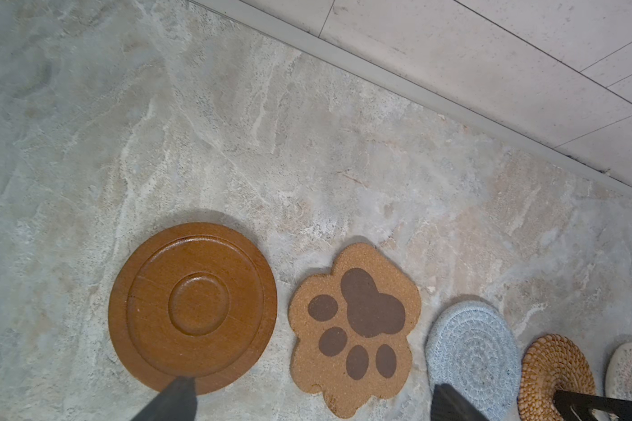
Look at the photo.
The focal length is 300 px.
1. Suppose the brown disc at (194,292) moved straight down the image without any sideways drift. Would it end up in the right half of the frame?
no
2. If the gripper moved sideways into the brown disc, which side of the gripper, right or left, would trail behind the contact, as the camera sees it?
right
